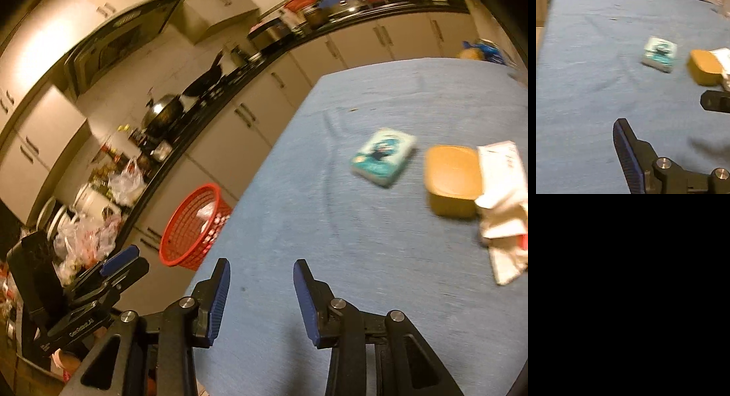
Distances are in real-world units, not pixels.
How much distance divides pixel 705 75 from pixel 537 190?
30.9 cm

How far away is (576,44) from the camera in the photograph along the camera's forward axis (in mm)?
357

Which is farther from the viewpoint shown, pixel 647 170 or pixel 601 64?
pixel 601 64

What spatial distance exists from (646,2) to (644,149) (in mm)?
557

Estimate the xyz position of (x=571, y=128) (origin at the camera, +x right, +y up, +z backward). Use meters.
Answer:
(-0.073, -0.040, -0.244)

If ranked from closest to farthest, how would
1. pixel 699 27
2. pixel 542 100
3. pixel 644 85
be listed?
pixel 542 100
pixel 644 85
pixel 699 27

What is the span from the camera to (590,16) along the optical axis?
0.438 meters

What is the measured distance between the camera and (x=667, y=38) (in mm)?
448

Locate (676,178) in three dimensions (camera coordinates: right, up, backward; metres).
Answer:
(0.019, -0.032, -0.078)

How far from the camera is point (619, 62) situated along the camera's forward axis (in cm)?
35.3

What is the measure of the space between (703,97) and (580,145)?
146mm

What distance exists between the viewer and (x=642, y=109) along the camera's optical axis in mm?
297

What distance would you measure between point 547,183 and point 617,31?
32.8 cm

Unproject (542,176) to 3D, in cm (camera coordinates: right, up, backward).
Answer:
(-9.0, -8.8, -19.5)

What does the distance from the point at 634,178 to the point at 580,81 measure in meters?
0.236

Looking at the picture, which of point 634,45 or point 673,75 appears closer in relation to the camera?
point 673,75

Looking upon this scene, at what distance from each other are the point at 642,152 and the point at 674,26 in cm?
46.5

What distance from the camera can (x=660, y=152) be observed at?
0.844ft

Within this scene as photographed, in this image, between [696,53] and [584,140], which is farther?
[696,53]

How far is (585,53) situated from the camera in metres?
0.347

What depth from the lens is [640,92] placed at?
0.316 m

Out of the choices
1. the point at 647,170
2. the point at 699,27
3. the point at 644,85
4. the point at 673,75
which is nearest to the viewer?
the point at 647,170

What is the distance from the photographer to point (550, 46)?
337mm
